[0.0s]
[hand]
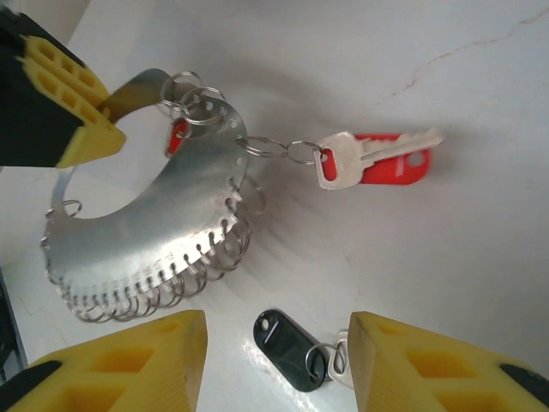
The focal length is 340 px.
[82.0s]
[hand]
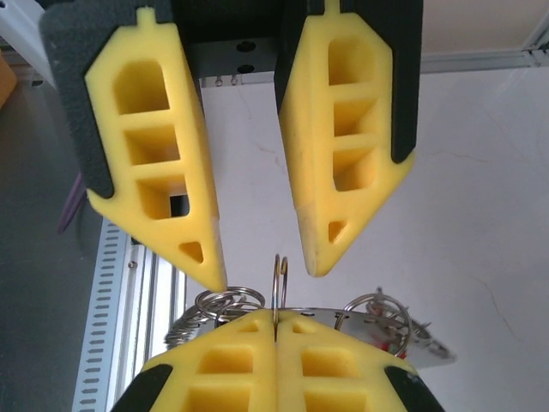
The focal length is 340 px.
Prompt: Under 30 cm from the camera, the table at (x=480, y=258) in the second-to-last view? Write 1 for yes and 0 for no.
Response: 1

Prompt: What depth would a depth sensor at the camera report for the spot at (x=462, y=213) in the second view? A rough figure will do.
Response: 51 cm

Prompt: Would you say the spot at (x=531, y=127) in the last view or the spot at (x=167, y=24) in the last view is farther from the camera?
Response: the spot at (x=531, y=127) in the last view

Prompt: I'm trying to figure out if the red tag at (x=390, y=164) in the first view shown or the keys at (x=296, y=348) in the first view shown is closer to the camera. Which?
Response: the red tag

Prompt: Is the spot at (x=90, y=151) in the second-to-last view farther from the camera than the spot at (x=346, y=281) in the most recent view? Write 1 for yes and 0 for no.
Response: 0

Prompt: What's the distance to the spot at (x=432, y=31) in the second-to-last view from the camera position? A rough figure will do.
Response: 18 cm

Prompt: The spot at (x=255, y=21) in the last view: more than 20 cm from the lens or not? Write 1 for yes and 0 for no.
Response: 0

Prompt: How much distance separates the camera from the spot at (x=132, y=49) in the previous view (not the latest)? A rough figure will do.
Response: 38 cm

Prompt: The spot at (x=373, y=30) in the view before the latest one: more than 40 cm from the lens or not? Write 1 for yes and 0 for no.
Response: 0

